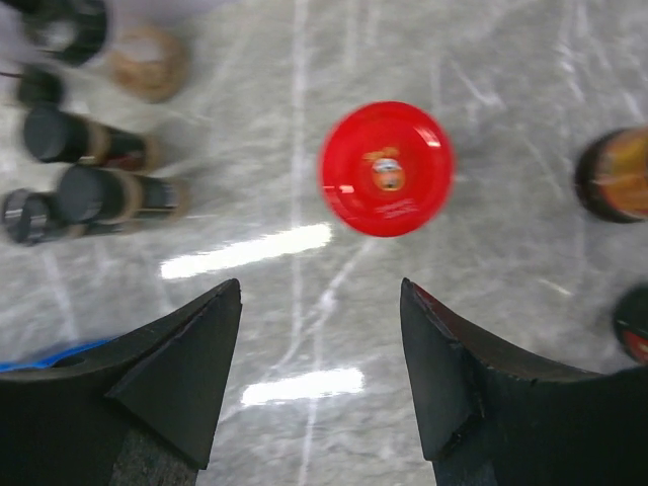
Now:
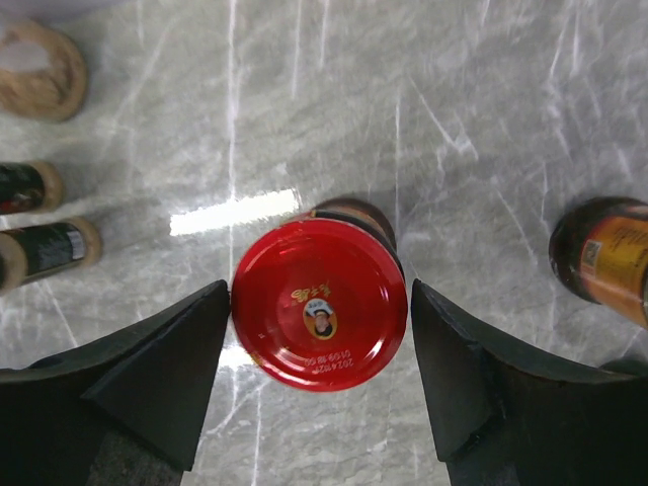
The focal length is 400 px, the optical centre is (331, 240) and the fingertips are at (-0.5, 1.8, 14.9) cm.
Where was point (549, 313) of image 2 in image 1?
[577, 242]
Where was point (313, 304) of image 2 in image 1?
[382, 163]
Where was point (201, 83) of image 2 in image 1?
[274, 64]
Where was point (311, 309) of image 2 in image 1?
[380, 167]
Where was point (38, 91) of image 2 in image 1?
[152, 75]
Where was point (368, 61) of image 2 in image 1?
[409, 37]
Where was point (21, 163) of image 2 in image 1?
[132, 132]
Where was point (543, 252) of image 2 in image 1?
[567, 186]
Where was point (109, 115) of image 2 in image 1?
[200, 94]
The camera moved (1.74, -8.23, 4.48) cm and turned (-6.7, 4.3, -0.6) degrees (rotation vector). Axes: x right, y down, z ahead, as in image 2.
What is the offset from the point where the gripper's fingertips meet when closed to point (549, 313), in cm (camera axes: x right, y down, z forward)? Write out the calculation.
In image 1: (577, 242)
Lens distortion: small
With the camera's turn undone = (577, 242) rotated by (6.7, -4.3, 0.6) degrees = (539, 198)
Disparity in y = 198 - 313 = -115 px
Pixels from centre = 198 - 240 = -42 px
Depth = (focal length * move down - pixels from centre * move ahead) / disparity = (400 * (-8.23) - (-42) * 4.48) / (-115) = (-3292 - (-188.16)) / (-115) = -3103.84 / (-115) = 27.0 cm
Right of the camera ≈ 14.9 cm
Down from the camera ≈ 4.9 cm
Offset = (right, down, depth) - fingertips = (14.9, 4.9, 27.0) - (-0.5, 1.8, 14.9) = (15.4, 3.1, 12.1) cm
Would the fingertips close on that exact spot? no
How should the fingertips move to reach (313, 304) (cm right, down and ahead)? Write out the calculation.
In image 1: (382, 163)
Lens distortion: small
With the camera's turn undone = (382, 163) rotated by (6.7, -4.3, 0.6) degrees = (354, 114)
Disparity in y = 114 - 304 = -190 px
Pixels from centre = 114 - 240 = -126 px
Depth = (focal length * move down - pixels from centre * move ahead) / disparity = (400 * (-8.23) - (-126) * 4.48) / (-190) = (-3292 - (-564.48)) / (-190) = -2727.52 / (-190) = 14.4 cm
Right of the camera = (x - centre x) * depth / focal length = (313 - 331) * 14.4 / 400 = -0.6 cm
Down from the camera = (y - centre y) * depth / focal length = (304 - 240) * 14.4 / 400 = 2.3 cm
Offset = (right, down, depth) - fingertips = (-0.6, 2.3, 14.4) - (-0.5, 1.8, 14.9) = (-0.1, 0.5, -0.5) cm
Would the fingertips close on that exact spot? yes
